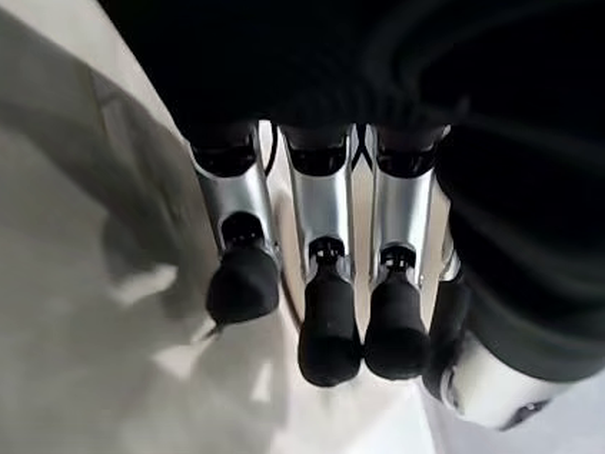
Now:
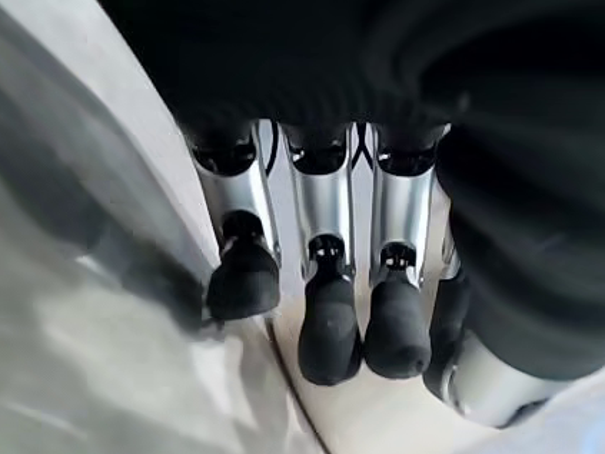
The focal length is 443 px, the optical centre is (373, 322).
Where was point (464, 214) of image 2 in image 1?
on the gripper
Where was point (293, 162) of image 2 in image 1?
on the gripper
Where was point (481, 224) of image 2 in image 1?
on the gripper
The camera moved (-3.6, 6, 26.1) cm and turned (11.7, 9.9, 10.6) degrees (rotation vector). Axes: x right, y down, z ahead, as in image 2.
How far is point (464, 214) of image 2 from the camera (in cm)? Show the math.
Same point in image 1: it moves with the camera, so can't triangulate
Depth by eye: about 6.4 cm
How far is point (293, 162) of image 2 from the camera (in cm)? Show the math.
Same point in image 1: it moves with the camera, so can't triangulate
Depth by eye: about 10.8 cm
